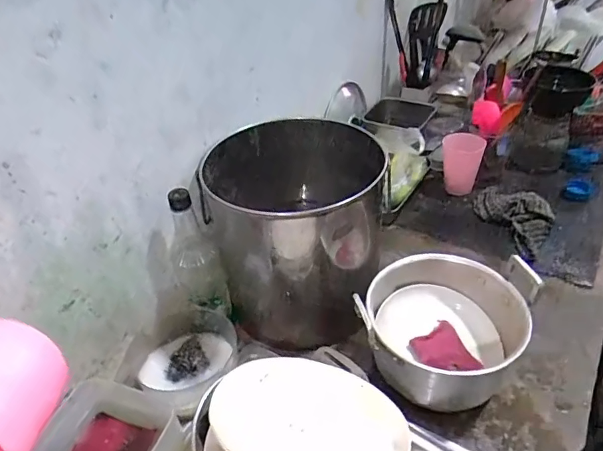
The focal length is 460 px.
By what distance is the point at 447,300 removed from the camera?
0.722 metres

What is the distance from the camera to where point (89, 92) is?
519 millimetres

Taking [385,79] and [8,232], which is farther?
[385,79]

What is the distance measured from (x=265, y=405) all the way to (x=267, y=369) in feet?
0.146

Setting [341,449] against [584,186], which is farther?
[584,186]

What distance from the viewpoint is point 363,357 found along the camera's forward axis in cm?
71.1

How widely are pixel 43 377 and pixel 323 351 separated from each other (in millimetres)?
369

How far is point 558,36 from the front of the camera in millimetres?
1269

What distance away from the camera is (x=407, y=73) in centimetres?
111.6

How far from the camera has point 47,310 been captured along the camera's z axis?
0.556 m

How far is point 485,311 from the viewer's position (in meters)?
0.714

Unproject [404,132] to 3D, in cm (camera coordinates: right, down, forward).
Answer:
(22.9, -20.7, 102.3)

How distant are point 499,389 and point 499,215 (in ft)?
1.228

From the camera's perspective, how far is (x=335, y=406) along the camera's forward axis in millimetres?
558

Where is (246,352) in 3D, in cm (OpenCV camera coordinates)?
(-8.8, 20.2, 72.9)

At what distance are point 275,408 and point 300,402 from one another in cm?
3.2

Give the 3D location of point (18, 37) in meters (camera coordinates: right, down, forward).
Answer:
(-0.271, -0.180, 0.440)

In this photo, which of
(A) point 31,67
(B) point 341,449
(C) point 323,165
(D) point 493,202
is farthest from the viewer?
(D) point 493,202

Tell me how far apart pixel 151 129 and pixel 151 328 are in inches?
12.22

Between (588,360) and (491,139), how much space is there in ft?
1.662

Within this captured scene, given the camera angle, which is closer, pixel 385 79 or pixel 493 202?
pixel 493 202

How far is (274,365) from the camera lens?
0.602m

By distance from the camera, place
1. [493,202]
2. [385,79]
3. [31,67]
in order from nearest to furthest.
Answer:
[31,67] → [493,202] → [385,79]
